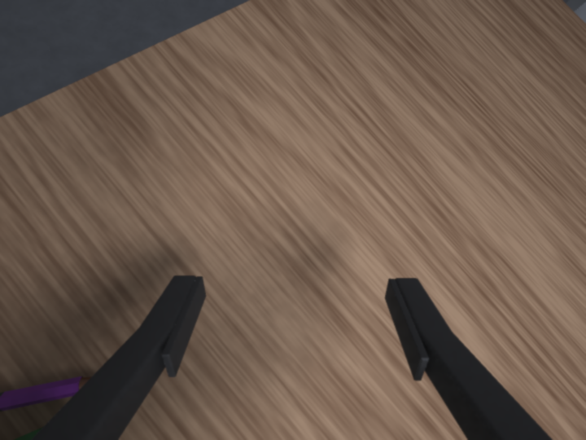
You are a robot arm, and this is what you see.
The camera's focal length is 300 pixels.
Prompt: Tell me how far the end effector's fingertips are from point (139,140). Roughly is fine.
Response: I'd put it at 128 millimeters.

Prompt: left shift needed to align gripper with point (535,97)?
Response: no

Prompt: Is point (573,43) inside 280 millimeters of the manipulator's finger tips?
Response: no

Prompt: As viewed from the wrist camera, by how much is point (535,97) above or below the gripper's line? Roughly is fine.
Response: That's 51 millimeters up, gripper frame.

